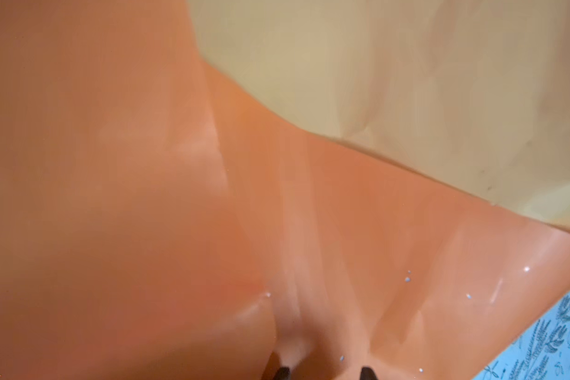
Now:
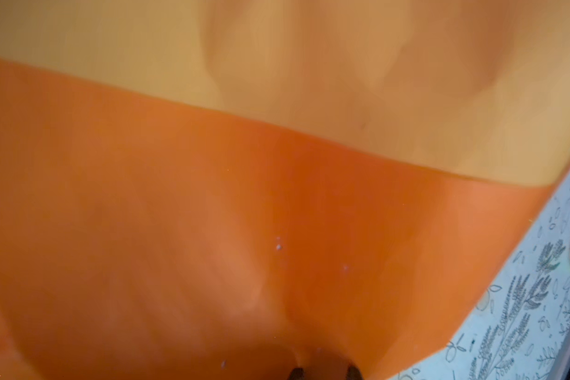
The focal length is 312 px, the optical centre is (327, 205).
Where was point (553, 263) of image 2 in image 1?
[569, 315]
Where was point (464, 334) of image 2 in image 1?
[499, 362]
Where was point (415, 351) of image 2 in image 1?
[462, 367]
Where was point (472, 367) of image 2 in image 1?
out of view
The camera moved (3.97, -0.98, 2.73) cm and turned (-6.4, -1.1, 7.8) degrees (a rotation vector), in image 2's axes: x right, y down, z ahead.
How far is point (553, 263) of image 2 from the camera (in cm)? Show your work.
Same point in image 1: (569, 315)
Lens distortion: small, but non-square pixels can throw off triangulation
Estimated depth ≈ 18.6 cm
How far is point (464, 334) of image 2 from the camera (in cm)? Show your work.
Same point in image 1: (499, 362)
Lens distortion: small, but non-square pixels can throw off triangulation
Estimated depth ≈ 14.4 cm
